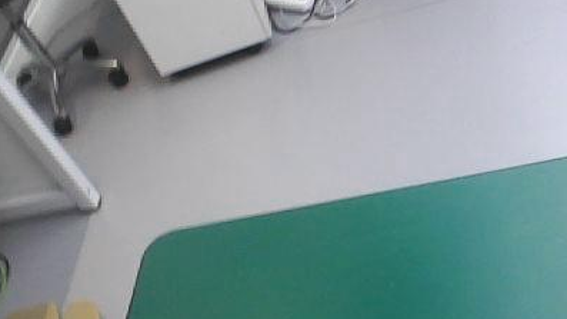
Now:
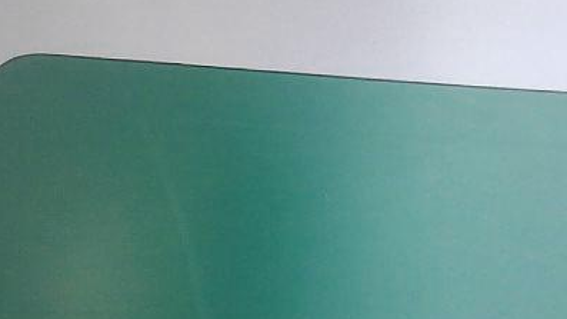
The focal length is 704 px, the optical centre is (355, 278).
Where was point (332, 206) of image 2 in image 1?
[394, 287]
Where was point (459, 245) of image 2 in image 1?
[502, 295]
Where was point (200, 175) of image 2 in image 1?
[293, 285]
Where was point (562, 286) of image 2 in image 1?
out of view
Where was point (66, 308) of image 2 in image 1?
out of view
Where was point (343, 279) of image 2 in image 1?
out of view
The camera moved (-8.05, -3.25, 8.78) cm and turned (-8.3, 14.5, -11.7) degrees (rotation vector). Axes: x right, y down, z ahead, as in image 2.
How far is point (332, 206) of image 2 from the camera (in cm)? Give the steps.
Match in image 1: (394, 287)
Lens distortion: small
Without the rotation = (394, 287) rotated by (8.3, -14.5, 11.7) degrees = (222, 173)
Disparity in x = 222 − 332 = -110 px
Pixels from centre = 222 − 355 = -133 px
Depth = (focal length × move right − pixels from centre × move ahead) ÷ disparity = (704 × (-8.05) − (-133) × 8.78) ÷ (-110) = (-5667.2 − (-1167.74)) ÷ (-110) = -4499.46 ÷ (-110) = 40.9 cm
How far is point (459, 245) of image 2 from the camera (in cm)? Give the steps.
Match in image 1: (502, 295)
Lens distortion: small
Without the rotation = (502, 295) rotated by (8.3, -14.5, 11.7) degrees = (327, 204)
Disparity in x = 327 − 459 = -132 px
Pixels from centre = 327 − 355 = -28 px
Depth = (focal length × move right − pixels from centre × move ahead) ÷ disparity = (704 × (-8.05) − (-28) × 8.78) ÷ (-132) = (-5667.2 − (-245.84)) ÷ (-132) = -5421.36 ÷ (-132) = 41.1 cm
